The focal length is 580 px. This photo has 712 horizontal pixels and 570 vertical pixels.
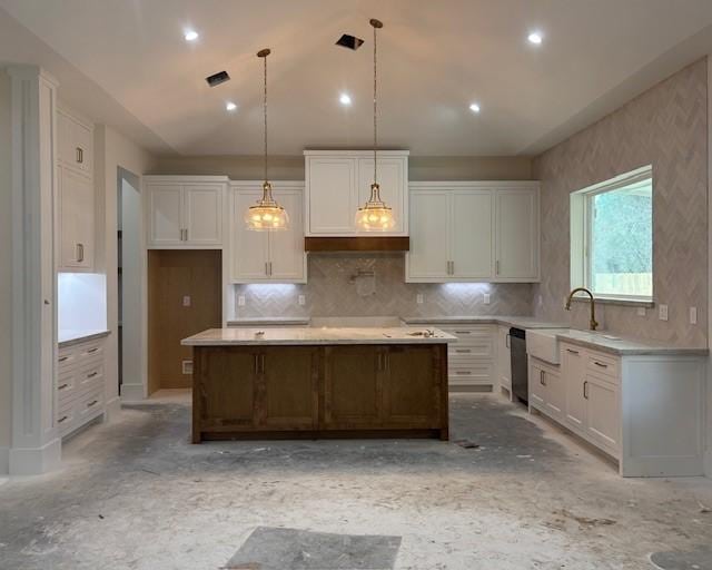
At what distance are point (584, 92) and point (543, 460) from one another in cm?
298

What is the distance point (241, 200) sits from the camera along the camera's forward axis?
7.00 meters

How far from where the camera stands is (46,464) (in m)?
4.15

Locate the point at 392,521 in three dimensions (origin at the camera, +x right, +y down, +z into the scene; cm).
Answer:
(20, 132, 326)

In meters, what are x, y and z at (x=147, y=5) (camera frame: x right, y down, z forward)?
(-1.35, -1.80, 3.77)

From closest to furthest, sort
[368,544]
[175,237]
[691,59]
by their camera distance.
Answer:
[368,544] → [691,59] → [175,237]

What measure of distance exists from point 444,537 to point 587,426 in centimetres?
199

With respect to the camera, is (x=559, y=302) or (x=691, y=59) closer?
(x=691, y=59)

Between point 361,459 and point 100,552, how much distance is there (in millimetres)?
1989

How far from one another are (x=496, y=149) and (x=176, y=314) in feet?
14.6

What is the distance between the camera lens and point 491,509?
343 centimetres

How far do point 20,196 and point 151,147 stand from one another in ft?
9.32

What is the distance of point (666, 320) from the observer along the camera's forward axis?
14.3 ft

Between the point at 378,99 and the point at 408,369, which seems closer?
the point at 408,369

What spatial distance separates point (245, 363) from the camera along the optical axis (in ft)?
15.8

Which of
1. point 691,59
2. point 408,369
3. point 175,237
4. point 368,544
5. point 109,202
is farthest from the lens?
point 175,237

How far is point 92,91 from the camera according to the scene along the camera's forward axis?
182 inches

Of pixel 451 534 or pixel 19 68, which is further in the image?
pixel 19 68

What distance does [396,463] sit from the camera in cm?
429

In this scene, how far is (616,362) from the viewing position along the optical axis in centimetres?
402

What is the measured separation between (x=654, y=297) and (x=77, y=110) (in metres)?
5.07

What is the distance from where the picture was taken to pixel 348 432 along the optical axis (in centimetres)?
498

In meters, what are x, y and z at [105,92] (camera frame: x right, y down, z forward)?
(-2.00, -1.53, 4.66)
